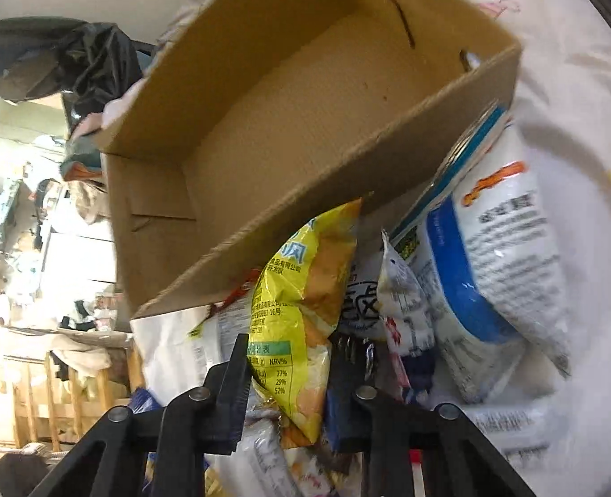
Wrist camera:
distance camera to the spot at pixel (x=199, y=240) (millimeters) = 267
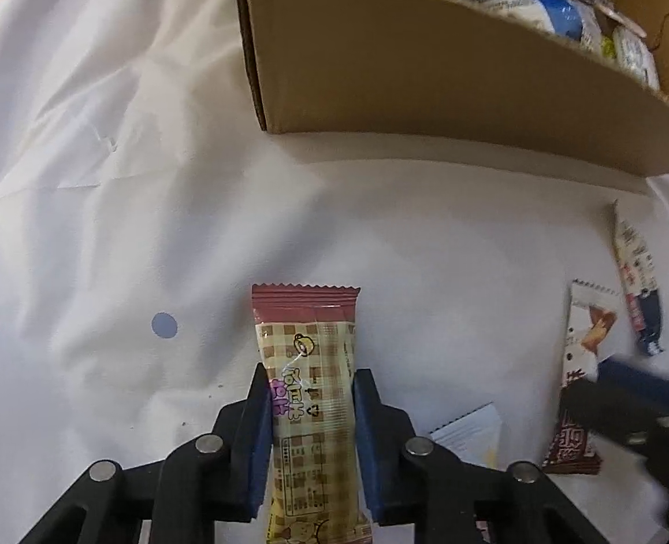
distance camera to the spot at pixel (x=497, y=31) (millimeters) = 66
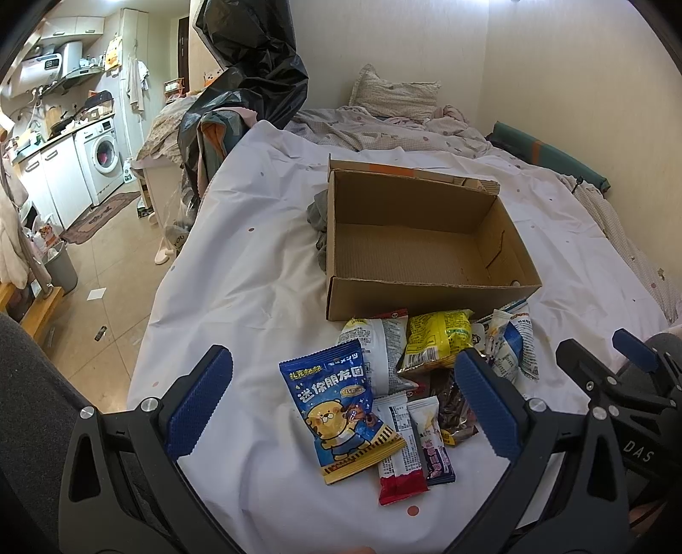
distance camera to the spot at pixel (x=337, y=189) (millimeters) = 366
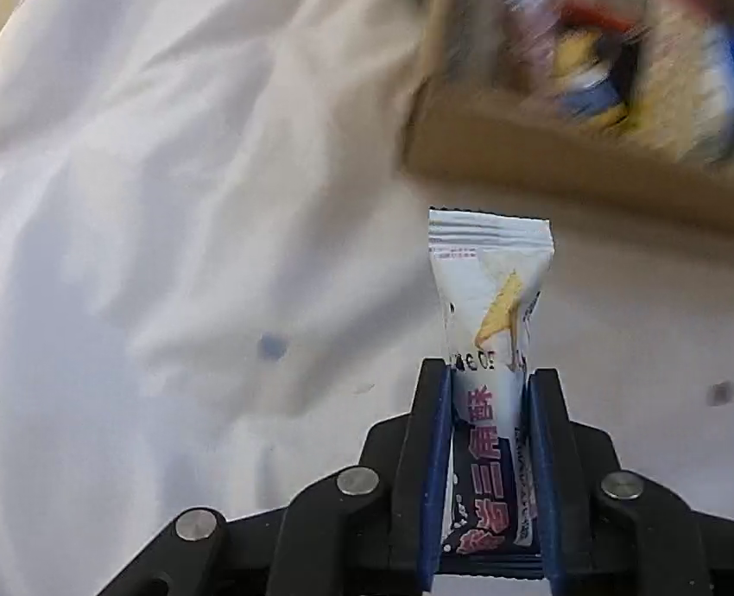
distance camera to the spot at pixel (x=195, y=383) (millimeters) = 200
